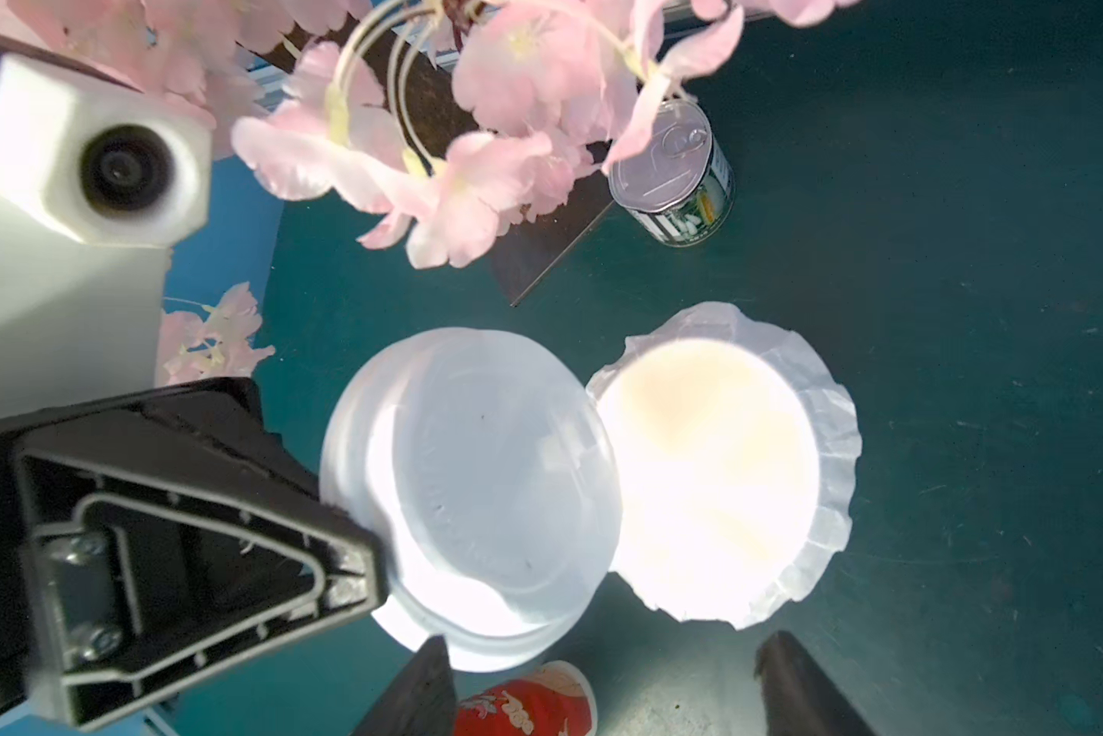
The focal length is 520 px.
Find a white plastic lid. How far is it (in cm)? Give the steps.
Pixel: (488, 488)
Edge pixels: (409, 338), (544, 649)
Apparent span = sqrt((544 - 409)^2 + (649 - 338)^2) = 339 px
Physical span: about 7.9 cm
Distance = focal length * physical span / apparent span = 520 * 7.9 / 339 = 12.1 cm
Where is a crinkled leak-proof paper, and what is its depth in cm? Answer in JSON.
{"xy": [829, 454], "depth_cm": 17.5}
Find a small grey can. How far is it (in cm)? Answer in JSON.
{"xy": [673, 175], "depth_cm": 34.7}
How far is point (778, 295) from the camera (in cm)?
36.0
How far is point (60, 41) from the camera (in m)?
0.166
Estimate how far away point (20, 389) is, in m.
0.108
